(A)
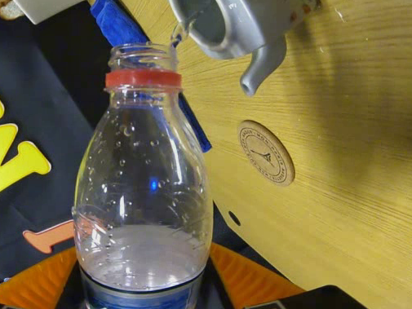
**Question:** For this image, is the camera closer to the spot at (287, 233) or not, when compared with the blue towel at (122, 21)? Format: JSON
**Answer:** {"answer": false}

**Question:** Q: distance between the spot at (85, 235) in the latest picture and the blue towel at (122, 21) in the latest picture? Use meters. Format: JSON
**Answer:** {"answer_m": 0.439}

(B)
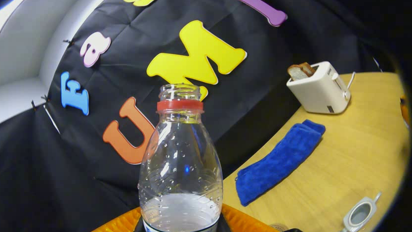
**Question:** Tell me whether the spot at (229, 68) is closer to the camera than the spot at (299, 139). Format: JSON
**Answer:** {"answer": false}

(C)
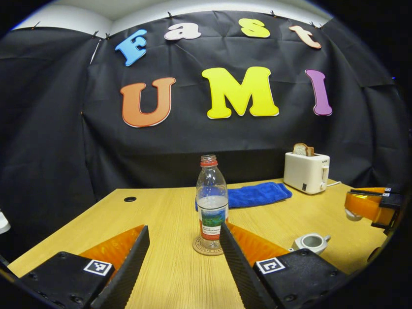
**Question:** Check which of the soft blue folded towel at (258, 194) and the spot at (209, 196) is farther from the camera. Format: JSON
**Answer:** {"answer": "soft blue folded towel at (258, 194)"}

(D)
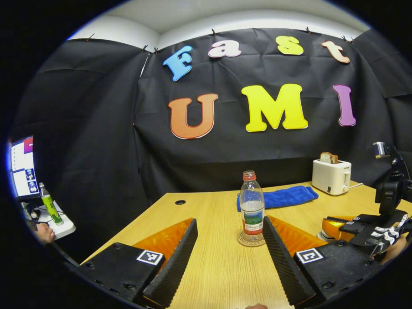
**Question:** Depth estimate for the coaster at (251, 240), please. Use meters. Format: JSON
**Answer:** {"answer_m": 0.292}

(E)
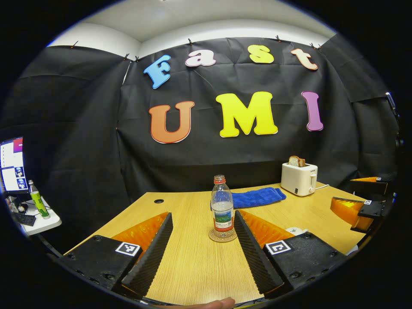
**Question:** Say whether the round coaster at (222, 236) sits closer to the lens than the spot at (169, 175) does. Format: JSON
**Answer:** {"answer": true}

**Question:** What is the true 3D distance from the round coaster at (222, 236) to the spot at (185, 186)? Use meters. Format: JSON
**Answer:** {"answer_m": 0.485}

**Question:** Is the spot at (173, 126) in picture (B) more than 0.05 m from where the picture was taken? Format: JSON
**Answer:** {"answer": true}

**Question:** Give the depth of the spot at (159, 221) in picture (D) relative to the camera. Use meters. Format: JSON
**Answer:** {"answer_m": 0.455}

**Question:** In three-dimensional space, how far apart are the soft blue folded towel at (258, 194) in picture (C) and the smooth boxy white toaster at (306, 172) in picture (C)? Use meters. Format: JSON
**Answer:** {"answer_m": 0.219}

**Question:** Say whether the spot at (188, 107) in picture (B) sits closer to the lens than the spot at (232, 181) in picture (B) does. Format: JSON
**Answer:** {"answer": true}

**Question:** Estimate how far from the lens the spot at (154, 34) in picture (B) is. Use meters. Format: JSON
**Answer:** {"answer_m": 0.590}

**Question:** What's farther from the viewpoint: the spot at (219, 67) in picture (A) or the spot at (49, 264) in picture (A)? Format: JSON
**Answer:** {"answer": "spot at (219, 67) in picture (A)"}

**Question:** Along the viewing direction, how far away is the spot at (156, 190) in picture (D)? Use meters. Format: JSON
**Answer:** {"answer_m": 0.843}

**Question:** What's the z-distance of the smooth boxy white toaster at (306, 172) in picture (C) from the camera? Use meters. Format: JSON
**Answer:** {"answer_m": 0.497}

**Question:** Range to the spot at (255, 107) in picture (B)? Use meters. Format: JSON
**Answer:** {"answer_m": 0.583}

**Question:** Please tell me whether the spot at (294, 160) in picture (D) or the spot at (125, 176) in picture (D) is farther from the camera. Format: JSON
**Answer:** {"answer": "spot at (125, 176) in picture (D)"}

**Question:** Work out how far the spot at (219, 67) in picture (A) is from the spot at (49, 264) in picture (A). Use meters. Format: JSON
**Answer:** {"answer_m": 0.300}

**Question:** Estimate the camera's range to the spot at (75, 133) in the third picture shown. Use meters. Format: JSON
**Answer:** {"answer_m": 0.587}

